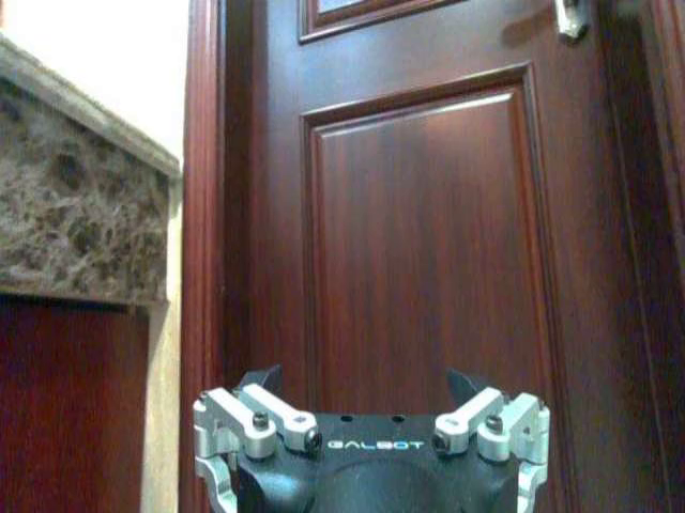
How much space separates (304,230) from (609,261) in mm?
555

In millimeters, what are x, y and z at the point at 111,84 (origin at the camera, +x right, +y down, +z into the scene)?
(-379, -214, 559)

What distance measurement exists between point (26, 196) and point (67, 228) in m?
0.06

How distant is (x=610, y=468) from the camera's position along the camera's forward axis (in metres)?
0.56

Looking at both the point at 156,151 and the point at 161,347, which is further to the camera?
the point at 161,347

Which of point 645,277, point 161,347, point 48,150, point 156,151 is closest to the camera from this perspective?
point 48,150

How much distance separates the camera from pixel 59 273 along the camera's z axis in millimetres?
476

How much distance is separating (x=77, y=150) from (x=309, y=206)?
1.290 feet

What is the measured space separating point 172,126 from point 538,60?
0.72m

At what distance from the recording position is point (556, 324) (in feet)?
1.97

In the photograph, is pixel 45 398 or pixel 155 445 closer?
pixel 45 398

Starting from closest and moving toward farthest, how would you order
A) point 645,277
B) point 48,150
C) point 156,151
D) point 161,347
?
1. point 48,150
2. point 645,277
3. point 156,151
4. point 161,347

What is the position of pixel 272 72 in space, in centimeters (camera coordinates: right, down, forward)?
(-17.1, -32.6, 79.7)

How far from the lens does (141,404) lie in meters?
0.66

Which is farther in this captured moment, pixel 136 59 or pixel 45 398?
pixel 136 59

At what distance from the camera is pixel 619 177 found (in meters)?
0.59

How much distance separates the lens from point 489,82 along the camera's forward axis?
2.212 ft

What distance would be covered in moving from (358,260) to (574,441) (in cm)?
43.8

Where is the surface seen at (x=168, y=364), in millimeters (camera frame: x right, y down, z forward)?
(-346, 150, 674)

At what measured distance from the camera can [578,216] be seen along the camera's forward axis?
608 millimetres

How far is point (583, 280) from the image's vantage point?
23.39 inches

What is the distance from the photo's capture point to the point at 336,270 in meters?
0.71

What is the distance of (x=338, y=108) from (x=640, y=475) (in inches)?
28.23
